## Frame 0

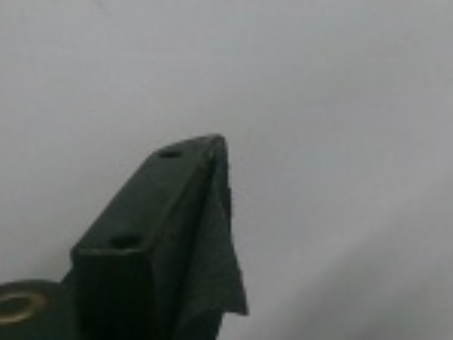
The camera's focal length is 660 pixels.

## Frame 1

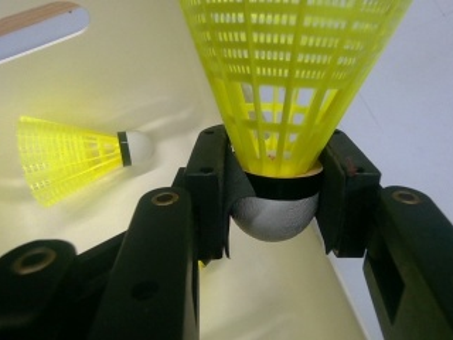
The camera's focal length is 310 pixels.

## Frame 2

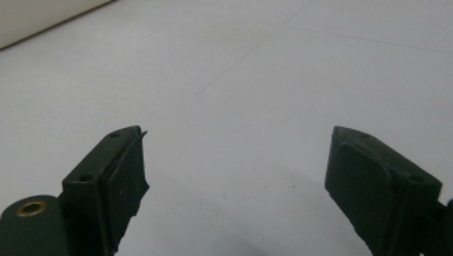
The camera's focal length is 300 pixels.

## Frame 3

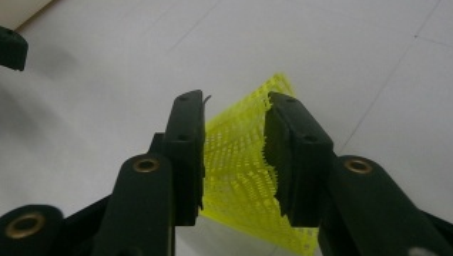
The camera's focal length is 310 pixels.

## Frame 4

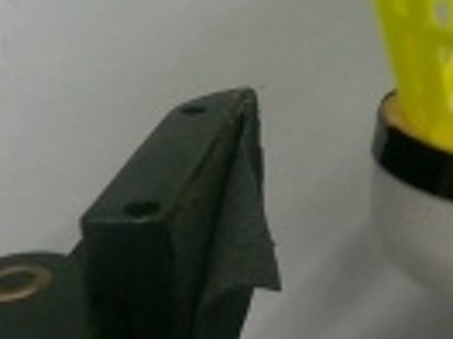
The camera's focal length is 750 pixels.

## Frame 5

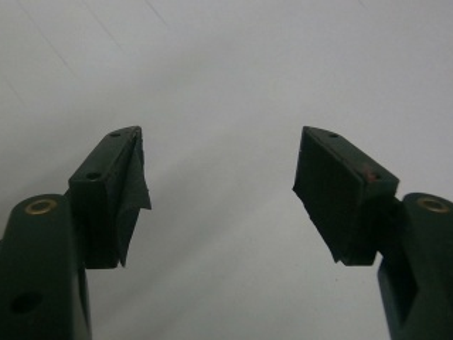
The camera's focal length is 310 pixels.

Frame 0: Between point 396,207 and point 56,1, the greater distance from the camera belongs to point 56,1.
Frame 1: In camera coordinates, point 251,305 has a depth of 235 mm.
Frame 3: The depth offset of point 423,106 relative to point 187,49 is -50 mm.
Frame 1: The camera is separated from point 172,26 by 278 mm.
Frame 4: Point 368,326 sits 125 mm from the camera.
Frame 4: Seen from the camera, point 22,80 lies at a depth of 147 mm.
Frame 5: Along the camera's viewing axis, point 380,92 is 202 mm out.
